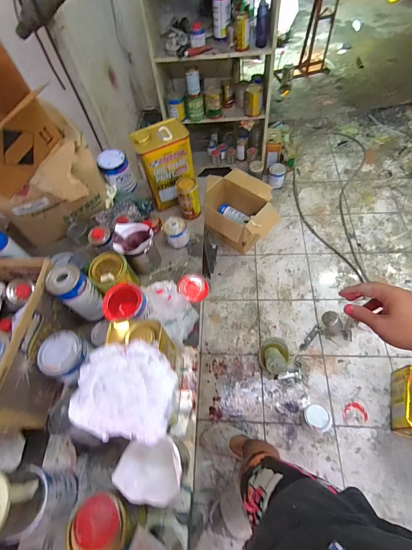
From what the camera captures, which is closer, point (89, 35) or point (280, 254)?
point (89, 35)

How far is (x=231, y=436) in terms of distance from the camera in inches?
48.11

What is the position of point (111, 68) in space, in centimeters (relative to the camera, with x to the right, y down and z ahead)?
(-49.2, -107.3, 146.6)

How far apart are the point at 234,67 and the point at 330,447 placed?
2260mm

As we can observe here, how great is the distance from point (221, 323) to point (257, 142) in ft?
4.381

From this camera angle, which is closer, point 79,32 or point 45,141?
point 45,141

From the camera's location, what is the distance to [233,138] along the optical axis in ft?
6.868

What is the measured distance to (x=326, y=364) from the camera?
1.404m

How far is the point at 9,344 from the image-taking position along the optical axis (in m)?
0.592

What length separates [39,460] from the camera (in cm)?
66.8

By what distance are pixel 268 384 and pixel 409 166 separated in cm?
189.5

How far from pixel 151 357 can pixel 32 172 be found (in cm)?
65.8

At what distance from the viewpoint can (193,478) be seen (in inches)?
48.00

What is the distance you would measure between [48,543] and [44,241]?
82.2 cm

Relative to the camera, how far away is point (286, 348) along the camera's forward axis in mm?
1352

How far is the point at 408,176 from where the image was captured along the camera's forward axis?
2012 millimetres

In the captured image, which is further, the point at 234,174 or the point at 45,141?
the point at 234,174

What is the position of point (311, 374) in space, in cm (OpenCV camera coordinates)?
(51.6, 48.6, 137.6)

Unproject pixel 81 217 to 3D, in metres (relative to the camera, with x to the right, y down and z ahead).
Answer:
(-0.445, -0.204, 1.009)

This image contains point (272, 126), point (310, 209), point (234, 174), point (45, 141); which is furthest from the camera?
point (272, 126)

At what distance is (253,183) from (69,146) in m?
1.117

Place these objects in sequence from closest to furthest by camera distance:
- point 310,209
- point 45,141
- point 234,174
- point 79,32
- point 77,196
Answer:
point 45,141, point 77,196, point 79,32, point 234,174, point 310,209

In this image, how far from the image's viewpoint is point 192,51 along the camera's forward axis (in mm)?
1485
